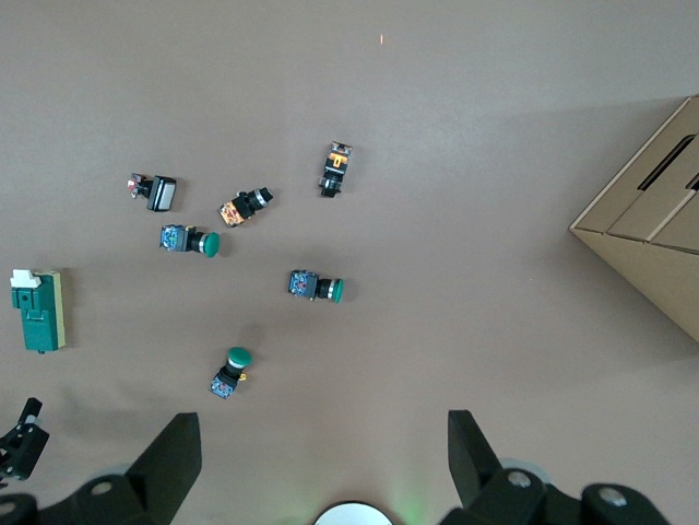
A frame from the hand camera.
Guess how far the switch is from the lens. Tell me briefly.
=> Approximately 62.8 cm.
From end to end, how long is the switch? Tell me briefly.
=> 12.8 cm or so.
